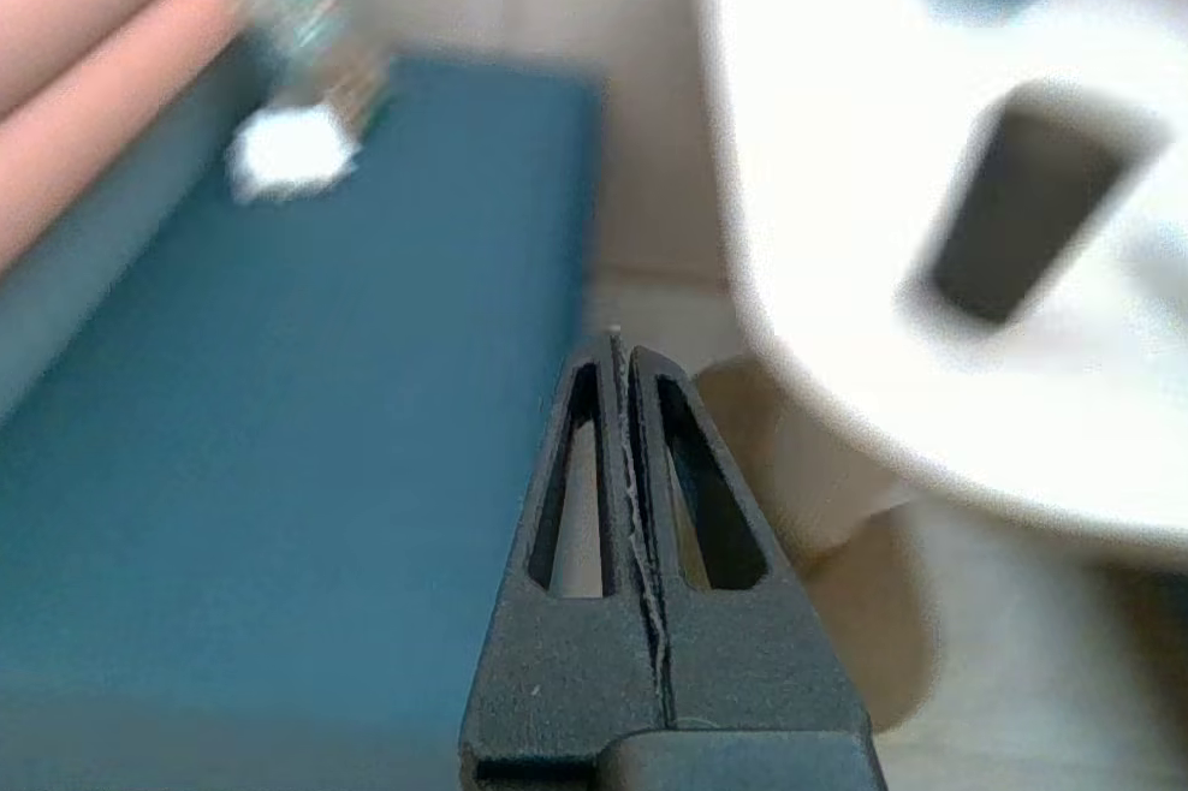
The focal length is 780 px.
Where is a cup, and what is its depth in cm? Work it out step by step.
Location: (1026, 214)
Endpoints: (976, 319), (1074, 126)
Span in pixels = sqrt((1074 - 976)**2 + (319 - 126)**2) = 216 px
True span ~ 11.6 cm
Depth = focal length * true span / span in pixels = 780 * 11.6 / 216 = 41.9 cm
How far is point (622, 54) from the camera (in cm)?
150.4
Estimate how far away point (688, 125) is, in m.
1.596
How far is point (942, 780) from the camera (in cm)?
105.5
